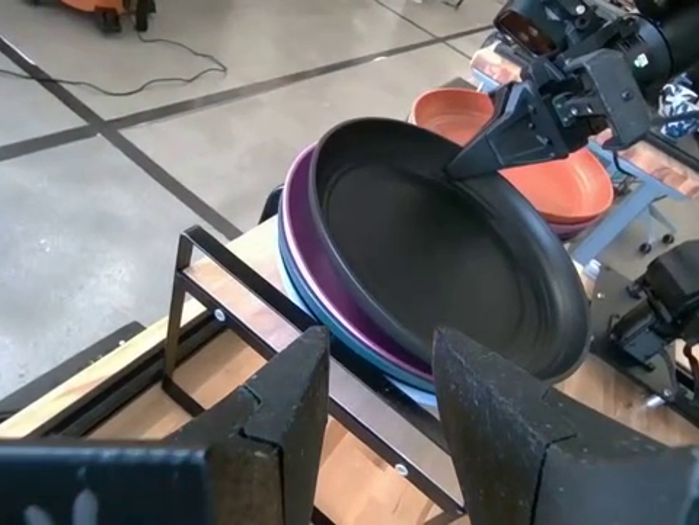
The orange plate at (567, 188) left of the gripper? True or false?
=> false
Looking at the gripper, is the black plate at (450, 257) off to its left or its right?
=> right
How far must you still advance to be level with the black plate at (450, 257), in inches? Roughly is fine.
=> 8 in
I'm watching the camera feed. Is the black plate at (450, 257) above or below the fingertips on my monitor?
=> above
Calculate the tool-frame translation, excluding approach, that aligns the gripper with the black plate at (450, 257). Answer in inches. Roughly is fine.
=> 2 in to the right and 2 in down
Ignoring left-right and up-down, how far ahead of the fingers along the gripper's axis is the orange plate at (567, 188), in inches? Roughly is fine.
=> 12 in
